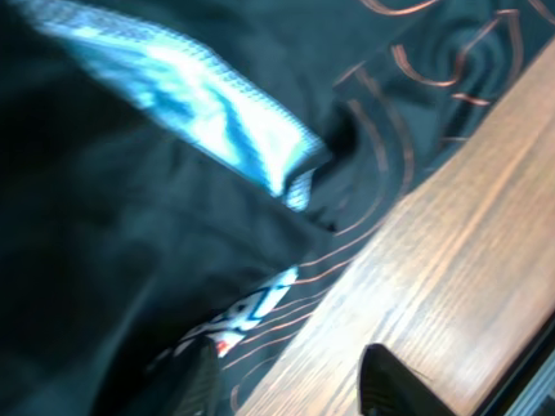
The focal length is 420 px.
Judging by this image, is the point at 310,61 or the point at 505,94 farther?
the point at 505,94

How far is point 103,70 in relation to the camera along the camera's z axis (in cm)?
10.1

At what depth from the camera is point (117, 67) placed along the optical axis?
10.1 cm

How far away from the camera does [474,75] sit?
6.95 inches

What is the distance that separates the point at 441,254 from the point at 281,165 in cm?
13.8

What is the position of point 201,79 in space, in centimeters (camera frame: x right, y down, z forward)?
(-1.9, -3.3, 10.8)

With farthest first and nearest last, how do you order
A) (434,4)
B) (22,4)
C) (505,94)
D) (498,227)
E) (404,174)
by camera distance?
(498,227)
(505,94)
(404,174)
(434,4)
(22,4)

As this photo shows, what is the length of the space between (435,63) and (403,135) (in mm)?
31

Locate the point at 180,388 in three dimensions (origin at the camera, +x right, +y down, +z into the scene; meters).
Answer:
(-0.016, 0.030, 0.069)

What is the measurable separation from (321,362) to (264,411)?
0.119 ft

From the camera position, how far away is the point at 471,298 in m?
0.269

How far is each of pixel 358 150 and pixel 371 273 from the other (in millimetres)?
76

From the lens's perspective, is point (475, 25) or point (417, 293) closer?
point (475, 25)

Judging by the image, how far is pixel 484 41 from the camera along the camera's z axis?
173mm

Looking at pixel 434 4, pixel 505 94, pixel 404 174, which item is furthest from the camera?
pixel 505 94

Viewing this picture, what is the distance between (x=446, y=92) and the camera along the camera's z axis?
172 millimetres

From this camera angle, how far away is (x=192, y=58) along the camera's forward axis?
0.103m

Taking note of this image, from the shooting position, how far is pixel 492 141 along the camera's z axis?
0.215 metres

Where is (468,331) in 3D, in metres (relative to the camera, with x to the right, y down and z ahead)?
(0.133, 0.086, 0.286)

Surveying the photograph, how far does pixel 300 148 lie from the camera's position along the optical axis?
136mm

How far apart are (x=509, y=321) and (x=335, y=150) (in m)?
0.258

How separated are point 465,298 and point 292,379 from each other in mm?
132
